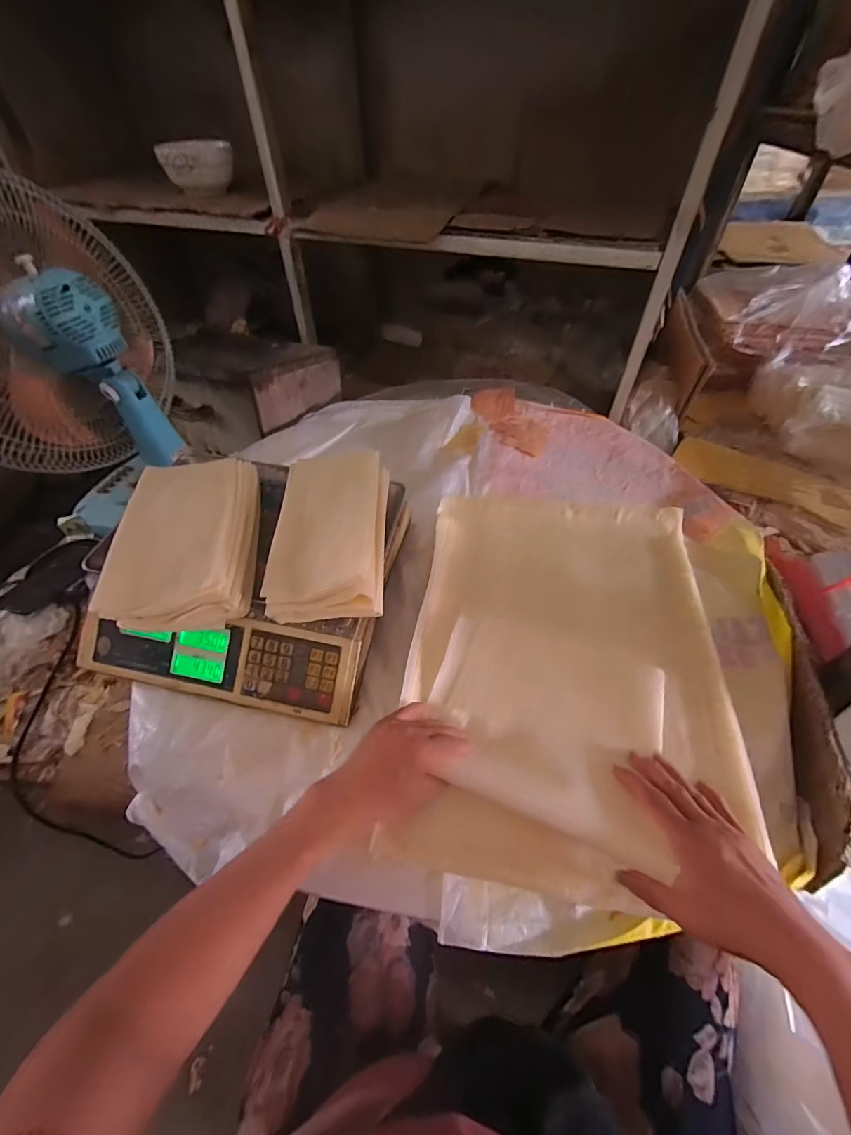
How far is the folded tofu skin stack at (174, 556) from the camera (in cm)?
48.8
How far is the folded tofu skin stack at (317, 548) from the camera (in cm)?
49.9
